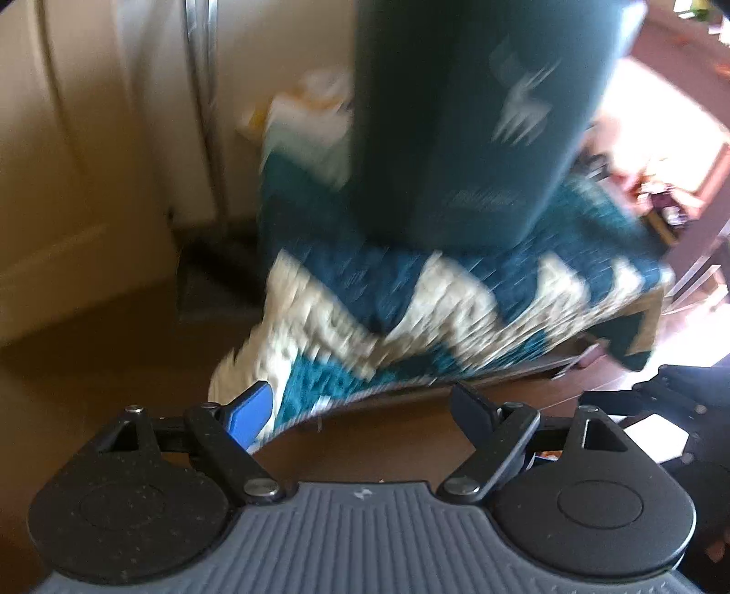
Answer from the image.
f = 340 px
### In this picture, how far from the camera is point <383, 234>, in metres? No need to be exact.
0.30

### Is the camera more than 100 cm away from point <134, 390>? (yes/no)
No

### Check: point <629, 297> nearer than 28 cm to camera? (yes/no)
No

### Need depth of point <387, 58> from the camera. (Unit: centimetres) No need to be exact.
18

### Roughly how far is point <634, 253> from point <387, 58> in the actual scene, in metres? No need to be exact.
0.45

